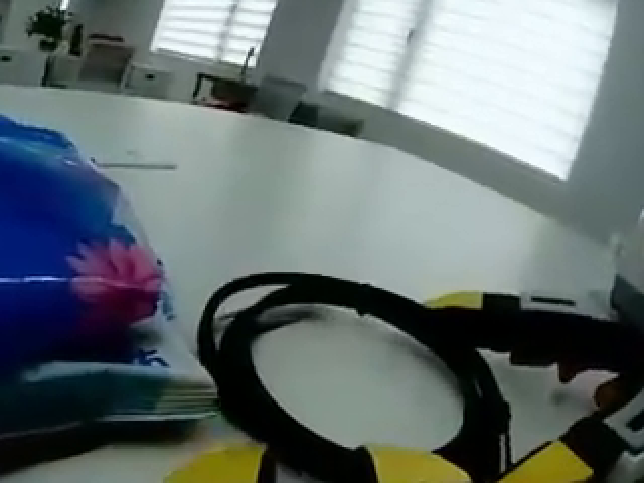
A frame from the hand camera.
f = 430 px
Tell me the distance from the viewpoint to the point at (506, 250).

22.1 inches

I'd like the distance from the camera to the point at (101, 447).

4.2 inches

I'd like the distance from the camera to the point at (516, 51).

79.0 inches

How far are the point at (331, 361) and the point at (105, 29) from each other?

236.5 inches

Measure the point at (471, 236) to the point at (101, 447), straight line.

21.3 inches

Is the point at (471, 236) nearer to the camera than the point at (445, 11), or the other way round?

The point at (471, 236)

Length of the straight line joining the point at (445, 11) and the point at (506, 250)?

88.4 inches

